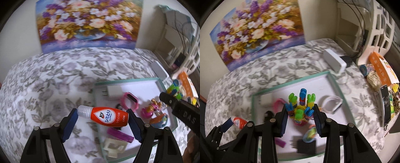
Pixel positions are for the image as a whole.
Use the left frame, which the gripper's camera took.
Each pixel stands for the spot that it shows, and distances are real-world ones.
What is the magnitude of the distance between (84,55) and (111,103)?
25.3cm

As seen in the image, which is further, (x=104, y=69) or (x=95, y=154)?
(x=104, y=69)

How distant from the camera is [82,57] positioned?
13.71 inches

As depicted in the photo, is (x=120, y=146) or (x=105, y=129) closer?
(x=120, y=146)

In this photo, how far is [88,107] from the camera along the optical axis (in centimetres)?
10.9

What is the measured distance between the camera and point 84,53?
1.216ft

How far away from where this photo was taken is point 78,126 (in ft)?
0.590

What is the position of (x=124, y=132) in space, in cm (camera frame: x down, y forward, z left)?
(13.9, 17.2, -6.9)

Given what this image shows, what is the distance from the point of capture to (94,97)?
23.4 centimetres

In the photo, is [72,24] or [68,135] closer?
[68,135]

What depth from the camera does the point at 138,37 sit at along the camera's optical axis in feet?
1.403

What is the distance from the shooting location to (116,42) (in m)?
0.399

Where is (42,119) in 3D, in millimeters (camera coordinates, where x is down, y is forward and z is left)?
(115, 175, 190)

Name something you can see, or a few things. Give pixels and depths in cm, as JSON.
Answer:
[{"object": "cream clip", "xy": [114, 148], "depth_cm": 13.0}, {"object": "white charger", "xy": [114, 92], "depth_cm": 21.7}, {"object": "flowered cloth", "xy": [49, 88], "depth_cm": 24.4}, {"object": "orange bottle", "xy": [106, 116], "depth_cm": 9.4}, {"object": "tray", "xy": [146, 89], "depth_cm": 25.8}, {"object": "purple bar", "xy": [120, 135], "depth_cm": 16.0}]

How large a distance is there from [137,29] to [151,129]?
0.478 meters

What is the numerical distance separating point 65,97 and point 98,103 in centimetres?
10.7

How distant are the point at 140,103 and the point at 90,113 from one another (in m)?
0.198

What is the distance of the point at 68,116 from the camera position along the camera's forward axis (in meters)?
0.086
